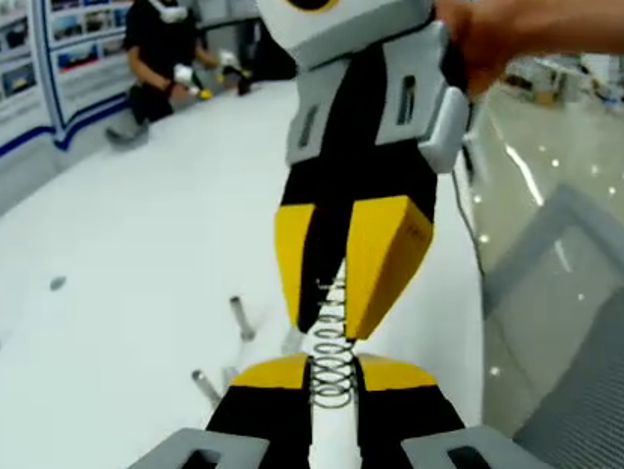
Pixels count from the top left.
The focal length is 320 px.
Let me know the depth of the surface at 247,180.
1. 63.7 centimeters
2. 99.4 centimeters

1. 63.7 centimeters

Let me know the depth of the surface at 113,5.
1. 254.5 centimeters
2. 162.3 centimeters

2. 162.3 centimeters

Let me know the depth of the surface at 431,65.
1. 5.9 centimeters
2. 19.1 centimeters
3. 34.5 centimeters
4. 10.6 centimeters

4. 10.6 centimeters

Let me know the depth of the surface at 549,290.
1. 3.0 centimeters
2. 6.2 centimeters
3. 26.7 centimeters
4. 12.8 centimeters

3. 26.7 centimeters

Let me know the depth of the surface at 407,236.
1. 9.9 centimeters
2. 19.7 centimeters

1. 9.9 centimeters

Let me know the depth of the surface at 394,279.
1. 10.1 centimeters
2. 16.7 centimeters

1. 10.1 centimeters

